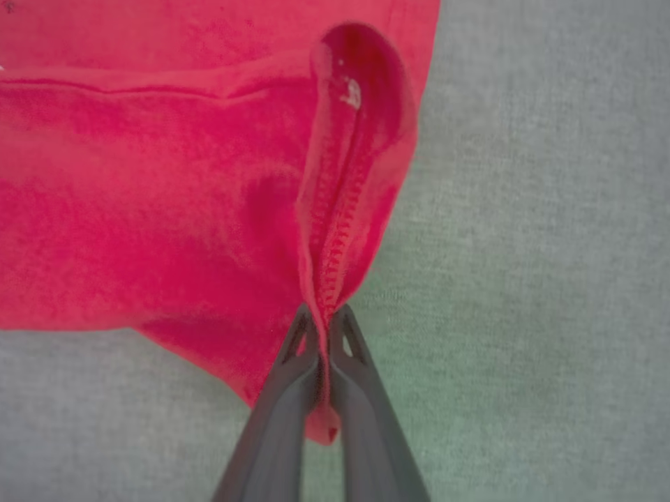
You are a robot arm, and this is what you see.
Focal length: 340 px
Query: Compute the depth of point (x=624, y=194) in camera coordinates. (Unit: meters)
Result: 0.138 m.
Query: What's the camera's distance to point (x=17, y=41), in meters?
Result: 0.112 m.
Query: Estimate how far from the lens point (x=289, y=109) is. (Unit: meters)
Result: 0.116 m.
